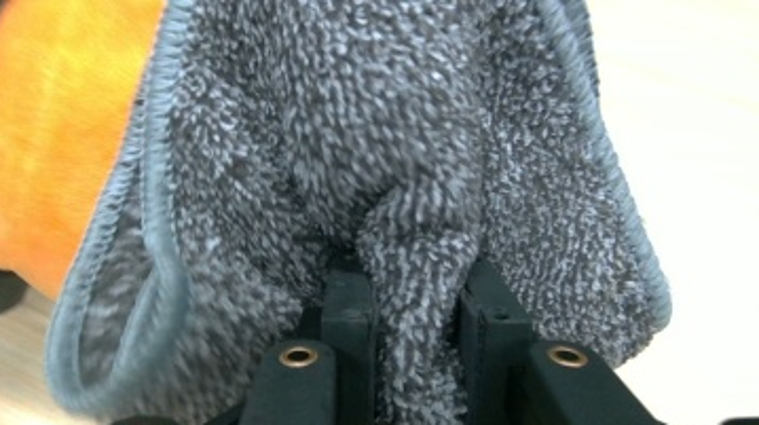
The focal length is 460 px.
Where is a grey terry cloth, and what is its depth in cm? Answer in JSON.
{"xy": [377, 127], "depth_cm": 8.3}
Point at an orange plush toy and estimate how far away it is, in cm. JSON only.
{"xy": [68, 47], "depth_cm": 9.3}
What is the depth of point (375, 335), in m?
0.08
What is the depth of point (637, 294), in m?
0.10
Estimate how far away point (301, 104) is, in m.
0.08
